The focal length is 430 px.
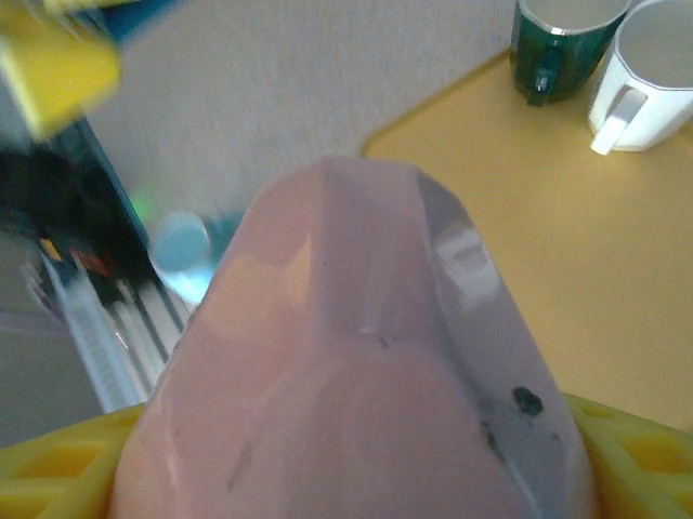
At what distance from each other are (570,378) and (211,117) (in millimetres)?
479

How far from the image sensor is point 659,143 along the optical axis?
1.276 ft

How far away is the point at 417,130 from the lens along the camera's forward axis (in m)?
0.448

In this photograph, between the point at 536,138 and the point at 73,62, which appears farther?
the point at 536,138

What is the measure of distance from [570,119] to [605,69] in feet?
0.287

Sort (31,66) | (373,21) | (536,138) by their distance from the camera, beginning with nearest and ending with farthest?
(31,66) → (536,138) → (373,21)

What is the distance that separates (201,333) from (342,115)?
0.440m

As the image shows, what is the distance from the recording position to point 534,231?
15.50 inches

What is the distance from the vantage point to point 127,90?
1.846 feet

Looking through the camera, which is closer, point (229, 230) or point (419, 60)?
point (229, 230)

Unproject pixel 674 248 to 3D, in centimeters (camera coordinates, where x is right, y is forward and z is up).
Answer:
(28.3, 36.3, 1.4)

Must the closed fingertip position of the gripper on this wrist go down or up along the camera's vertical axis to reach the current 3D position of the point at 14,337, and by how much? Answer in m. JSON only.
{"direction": "down", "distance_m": 0.055}

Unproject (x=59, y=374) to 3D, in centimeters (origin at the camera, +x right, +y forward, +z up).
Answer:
(-33.1, 48.0, -12.7)

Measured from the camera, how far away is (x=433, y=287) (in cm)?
7.7

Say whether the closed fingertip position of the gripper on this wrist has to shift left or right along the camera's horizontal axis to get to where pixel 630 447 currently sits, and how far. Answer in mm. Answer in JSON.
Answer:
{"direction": "right", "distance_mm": 45}

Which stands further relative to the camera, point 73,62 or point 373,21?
point 373,21

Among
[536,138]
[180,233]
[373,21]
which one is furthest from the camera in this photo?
[373,21]

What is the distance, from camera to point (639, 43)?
12.47 inches

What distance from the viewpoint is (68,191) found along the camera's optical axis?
40.4cm

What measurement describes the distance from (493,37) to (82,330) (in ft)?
1.849

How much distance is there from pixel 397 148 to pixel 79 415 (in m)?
0.452

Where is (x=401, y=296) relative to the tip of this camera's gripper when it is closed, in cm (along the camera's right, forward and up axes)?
(0.8, -1.9, 2.9)

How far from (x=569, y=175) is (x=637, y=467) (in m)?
0.395

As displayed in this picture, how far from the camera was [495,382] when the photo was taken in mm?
69

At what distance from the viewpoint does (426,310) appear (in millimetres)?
73

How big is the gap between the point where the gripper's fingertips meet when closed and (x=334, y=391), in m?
0.035

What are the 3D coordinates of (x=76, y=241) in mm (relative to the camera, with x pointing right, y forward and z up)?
(-283, 437, 23)
